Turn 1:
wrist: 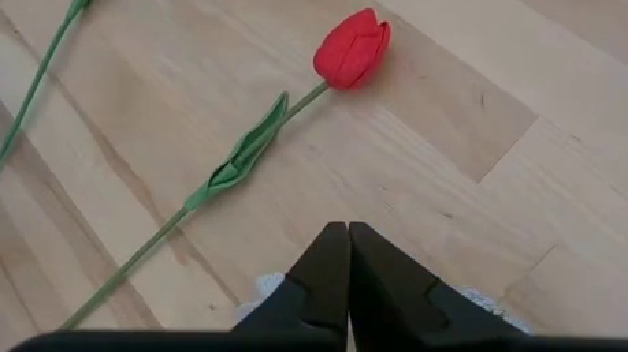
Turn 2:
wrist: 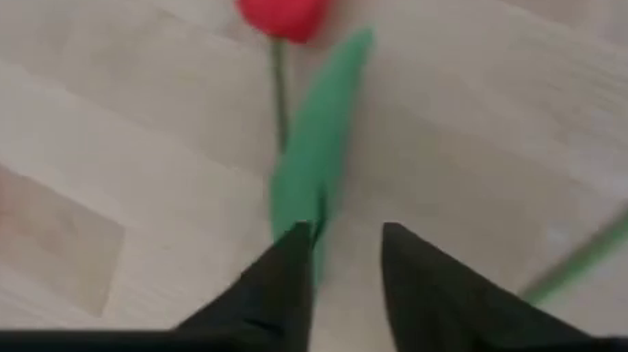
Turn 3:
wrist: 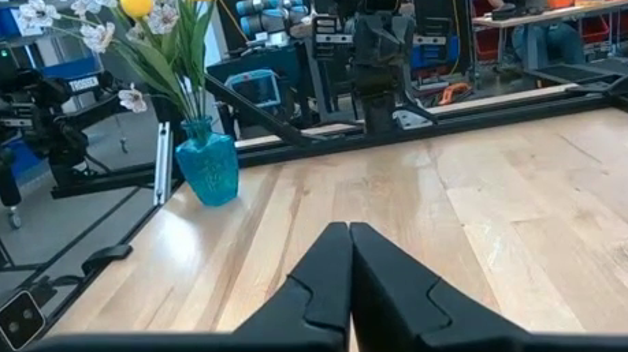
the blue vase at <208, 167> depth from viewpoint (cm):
57.8
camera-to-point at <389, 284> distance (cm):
7.3
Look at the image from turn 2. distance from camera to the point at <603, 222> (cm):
15.6
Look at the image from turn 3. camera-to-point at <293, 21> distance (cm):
303.5
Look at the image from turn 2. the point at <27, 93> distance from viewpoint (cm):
19.4
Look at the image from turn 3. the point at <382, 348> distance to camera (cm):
7.5
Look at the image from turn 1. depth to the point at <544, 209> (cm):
22.2
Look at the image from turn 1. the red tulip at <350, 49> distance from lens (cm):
23.5
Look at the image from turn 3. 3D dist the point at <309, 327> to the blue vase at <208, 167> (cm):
53.9
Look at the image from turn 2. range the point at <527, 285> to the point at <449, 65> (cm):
8.7
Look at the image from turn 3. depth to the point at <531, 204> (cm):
47.6
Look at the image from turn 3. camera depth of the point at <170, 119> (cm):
76.0
